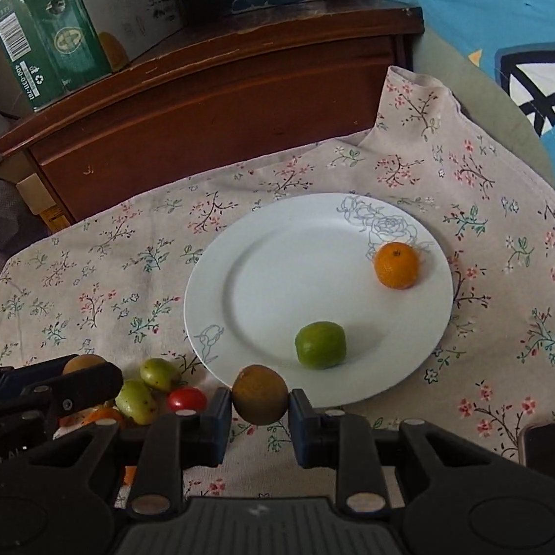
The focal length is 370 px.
- the green fruit at (321, 345) est. width (centimetres): 3
- deeper of the green fruit at (321, 345) and the white plate: white plate
- the cherry tomato at (189, 398) vs the brown fruit at (261, 396) closest: brown fruit
